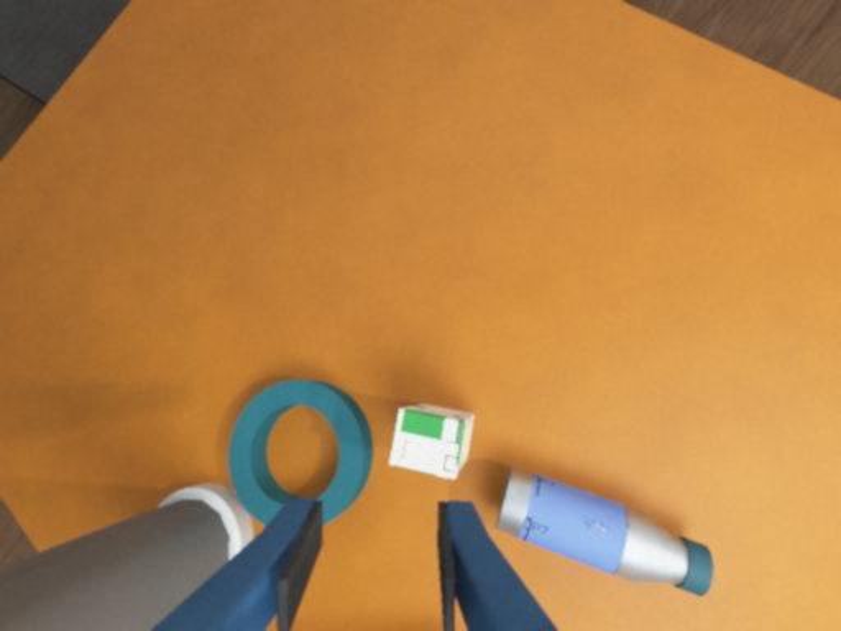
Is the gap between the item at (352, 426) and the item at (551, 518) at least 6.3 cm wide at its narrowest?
Yes.
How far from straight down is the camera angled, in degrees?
~15 degrees.
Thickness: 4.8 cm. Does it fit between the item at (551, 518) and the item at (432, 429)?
No.
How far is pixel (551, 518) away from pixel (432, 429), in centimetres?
~9.7 cm.
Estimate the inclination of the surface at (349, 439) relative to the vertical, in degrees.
~90 degrees.
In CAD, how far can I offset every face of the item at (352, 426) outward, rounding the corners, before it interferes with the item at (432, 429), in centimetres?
~3.6 cm.
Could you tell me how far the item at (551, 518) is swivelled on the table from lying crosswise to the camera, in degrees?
~17 degrees.
